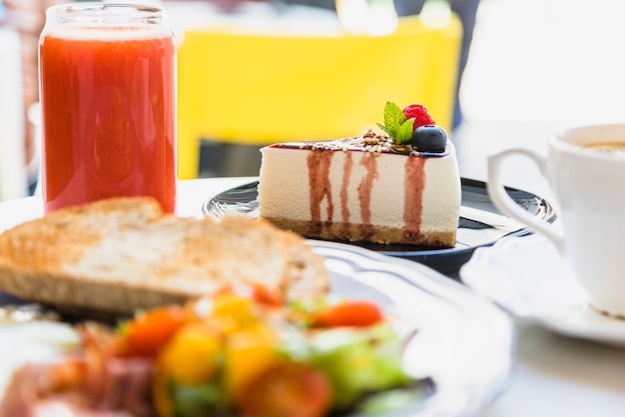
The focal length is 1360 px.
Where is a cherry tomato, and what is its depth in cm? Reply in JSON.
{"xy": [348, 314], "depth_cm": 50.1}
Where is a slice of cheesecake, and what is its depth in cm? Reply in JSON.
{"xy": [362, 190], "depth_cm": 74.7}
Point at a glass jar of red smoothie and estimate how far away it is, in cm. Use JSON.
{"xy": [107, 103], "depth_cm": 67.6}
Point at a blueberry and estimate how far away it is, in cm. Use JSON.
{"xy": [429, 139], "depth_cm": 73.3}
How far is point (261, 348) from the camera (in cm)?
46.4
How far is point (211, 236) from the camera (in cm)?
58.5
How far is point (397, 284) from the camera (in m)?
0.571
